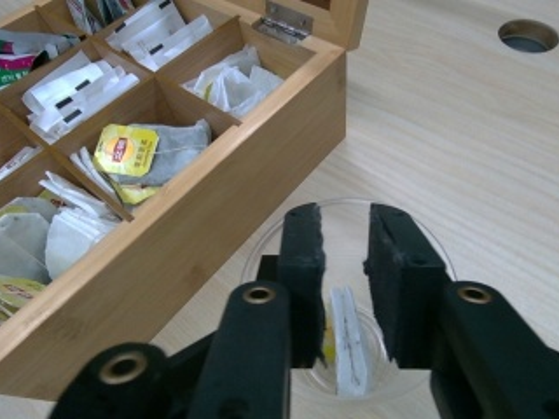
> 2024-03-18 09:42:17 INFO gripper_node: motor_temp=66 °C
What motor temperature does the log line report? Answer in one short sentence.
The log reports a motor temperature of 66 °C.
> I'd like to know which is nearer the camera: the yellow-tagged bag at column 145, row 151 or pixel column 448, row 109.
yellow-tagged bag at column 145, row 151
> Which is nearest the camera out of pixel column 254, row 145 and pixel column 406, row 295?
pixel column 406, row 295
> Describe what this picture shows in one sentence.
A black two-fingered gripper is above a clear round dish on a light wood-grain table, beside a wooden box divided into compartments of tea bags and small packets.
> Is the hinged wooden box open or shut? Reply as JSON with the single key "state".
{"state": "open"}
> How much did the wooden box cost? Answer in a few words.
Can't tell from the photo.
